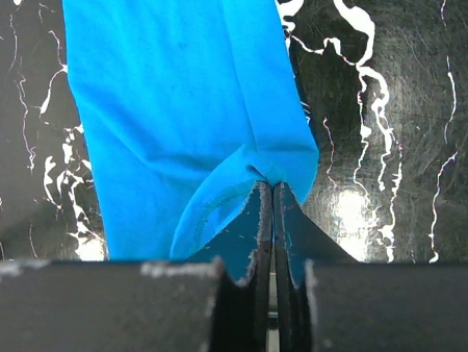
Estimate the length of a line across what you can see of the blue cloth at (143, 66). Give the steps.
True span: about 14.9 cm
Edges: (68, 79), (284, 42)
Apparent span = sqrt((284 - 68)^2 + (79 - 42)^2) = 219 px
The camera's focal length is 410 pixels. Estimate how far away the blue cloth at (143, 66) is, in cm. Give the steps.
Distance from the camera = focal length * true span / apparent span = 410 * 14.9 / 219 = 27.9 cm
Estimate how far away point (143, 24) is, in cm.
26.3
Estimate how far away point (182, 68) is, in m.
0.265
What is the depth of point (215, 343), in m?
0.039
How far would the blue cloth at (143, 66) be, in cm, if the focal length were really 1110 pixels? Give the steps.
Distance from the camera = focal length * true span / apparent span = 1110 * 14.9 / 219 = 75.5 cm
